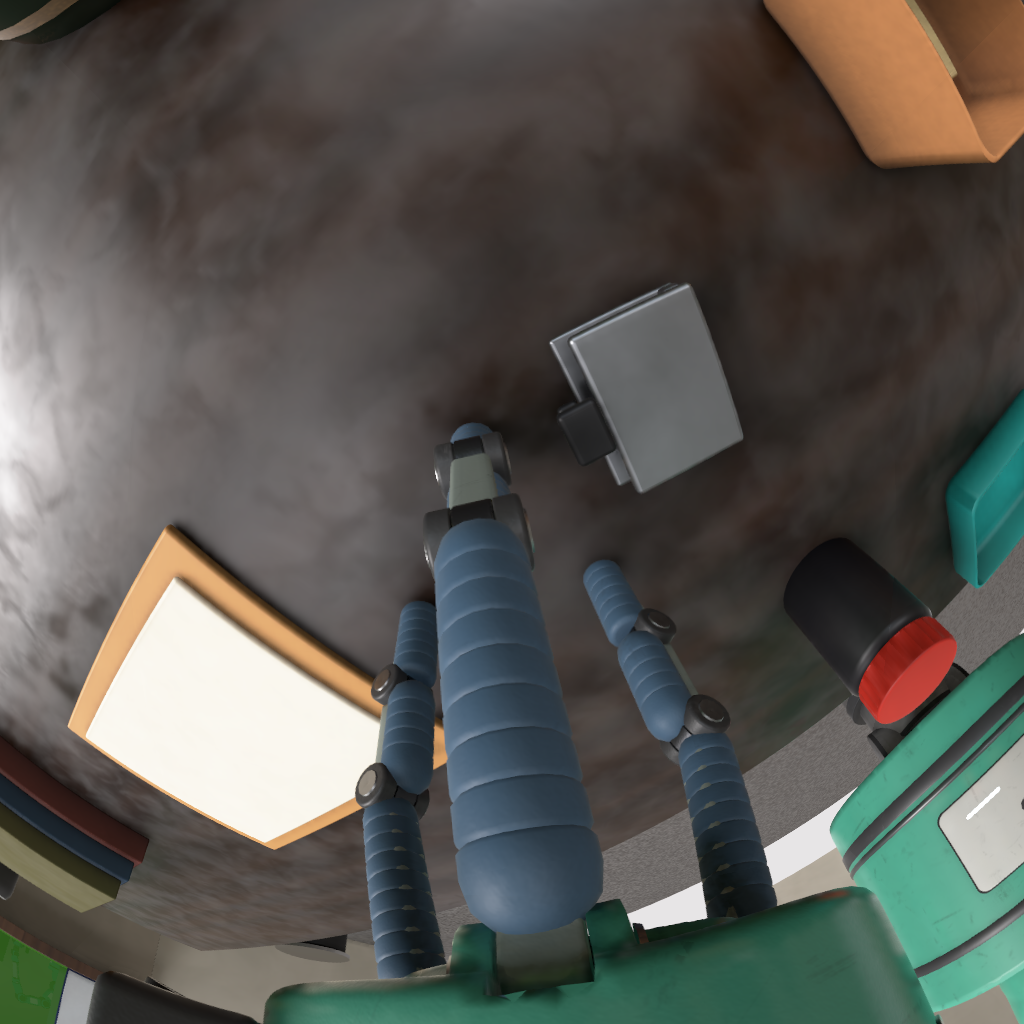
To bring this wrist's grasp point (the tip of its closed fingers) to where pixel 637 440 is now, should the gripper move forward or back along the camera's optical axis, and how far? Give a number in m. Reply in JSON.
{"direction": "back", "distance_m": 0.019}

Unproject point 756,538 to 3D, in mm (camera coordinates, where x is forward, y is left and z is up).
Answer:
(199, -109, -12)

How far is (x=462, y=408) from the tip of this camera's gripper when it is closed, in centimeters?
5.8

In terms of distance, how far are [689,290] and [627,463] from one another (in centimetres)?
6.1

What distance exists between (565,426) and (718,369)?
56 millimetres

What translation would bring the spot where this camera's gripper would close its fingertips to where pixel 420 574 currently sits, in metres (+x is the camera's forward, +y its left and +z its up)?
(0.012, 0.032, -0.004)

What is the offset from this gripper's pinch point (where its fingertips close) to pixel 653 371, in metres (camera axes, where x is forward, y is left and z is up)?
(-0.029, -0.048, 0.064)

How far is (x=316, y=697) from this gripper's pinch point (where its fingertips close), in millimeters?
110

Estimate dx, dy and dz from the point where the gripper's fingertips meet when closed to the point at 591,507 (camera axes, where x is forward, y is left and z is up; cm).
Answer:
(0.7, -3.3, 2.2)

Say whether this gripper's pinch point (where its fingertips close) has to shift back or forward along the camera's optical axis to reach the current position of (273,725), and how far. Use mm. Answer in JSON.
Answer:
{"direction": "forward", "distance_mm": 32}

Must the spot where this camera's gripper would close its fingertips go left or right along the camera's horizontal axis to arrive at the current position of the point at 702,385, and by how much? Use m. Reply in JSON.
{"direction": "right", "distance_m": 0.066}

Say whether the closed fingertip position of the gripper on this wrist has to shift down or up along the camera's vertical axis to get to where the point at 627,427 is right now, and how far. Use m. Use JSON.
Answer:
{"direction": "up", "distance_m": 0.047}

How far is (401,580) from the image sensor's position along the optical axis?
0.616ft

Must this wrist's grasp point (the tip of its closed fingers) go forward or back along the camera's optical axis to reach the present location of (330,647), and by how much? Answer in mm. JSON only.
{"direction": "forward", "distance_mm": 25}

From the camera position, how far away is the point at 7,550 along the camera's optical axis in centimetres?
15.7

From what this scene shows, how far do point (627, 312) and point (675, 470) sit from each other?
0.186 feet

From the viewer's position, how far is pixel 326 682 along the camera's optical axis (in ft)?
0.659

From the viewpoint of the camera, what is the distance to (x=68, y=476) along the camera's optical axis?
0.148m

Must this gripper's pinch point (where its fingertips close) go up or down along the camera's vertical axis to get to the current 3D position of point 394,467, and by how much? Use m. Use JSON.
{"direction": "up", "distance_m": 0.035}

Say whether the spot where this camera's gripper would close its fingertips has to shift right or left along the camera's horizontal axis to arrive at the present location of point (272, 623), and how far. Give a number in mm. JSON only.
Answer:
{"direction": "left", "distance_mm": 96}
